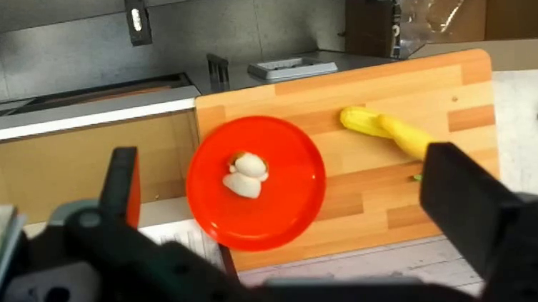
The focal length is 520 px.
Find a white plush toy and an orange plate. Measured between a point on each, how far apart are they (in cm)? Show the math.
White plush toy: at (246, 175), depth ≈ 68.9 cm
Orange plate: at (291, 203), depth ≈ 71.4 cm
Difference across the image ≈ 7.6 cm
Depth difference = 71.4 − 68.9 = 2.5 cm
Straight-line distance = √(difference across the image² + depth difference²) = √(7.6² + 2.5²) = 8.0 cm
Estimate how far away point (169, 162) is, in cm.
80.6
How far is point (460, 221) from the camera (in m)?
0.137
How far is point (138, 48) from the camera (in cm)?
130.2
